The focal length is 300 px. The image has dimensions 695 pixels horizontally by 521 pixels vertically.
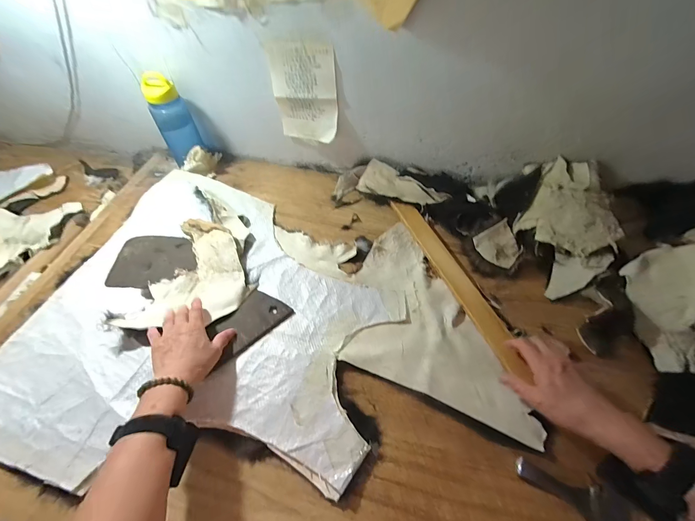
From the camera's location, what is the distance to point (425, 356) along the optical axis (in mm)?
506

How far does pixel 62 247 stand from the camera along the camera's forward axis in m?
0.692

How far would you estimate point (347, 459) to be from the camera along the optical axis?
422mm

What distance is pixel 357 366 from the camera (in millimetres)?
501

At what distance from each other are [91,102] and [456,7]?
0.900 meters

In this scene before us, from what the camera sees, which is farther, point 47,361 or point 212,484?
point 47,361

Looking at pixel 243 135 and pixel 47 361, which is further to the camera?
pixel 243 135

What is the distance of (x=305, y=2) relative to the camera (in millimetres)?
509

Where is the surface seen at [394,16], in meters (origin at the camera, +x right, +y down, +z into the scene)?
(0.071, -0.371, 0.463)

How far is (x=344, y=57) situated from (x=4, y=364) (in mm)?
794

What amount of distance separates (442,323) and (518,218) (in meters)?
0.297

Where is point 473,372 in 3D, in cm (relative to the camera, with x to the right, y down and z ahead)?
(20.1, 17.9, 48.6)

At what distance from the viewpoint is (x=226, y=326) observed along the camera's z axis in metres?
0.544

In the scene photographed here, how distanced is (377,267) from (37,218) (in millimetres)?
870

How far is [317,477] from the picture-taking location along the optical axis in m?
0.414

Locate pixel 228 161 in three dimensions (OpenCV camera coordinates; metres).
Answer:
(-0.323, -0.268, 0.826)

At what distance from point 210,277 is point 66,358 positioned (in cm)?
25.2

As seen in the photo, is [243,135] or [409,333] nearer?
[409,333]

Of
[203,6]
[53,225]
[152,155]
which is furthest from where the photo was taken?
[152,155]

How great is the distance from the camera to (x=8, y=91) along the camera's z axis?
2.745 ft

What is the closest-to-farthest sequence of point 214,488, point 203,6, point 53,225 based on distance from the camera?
point 214,488
point 203,6
point 53,225

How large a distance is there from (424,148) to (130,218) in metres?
0.688

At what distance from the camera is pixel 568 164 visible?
0.623 metres
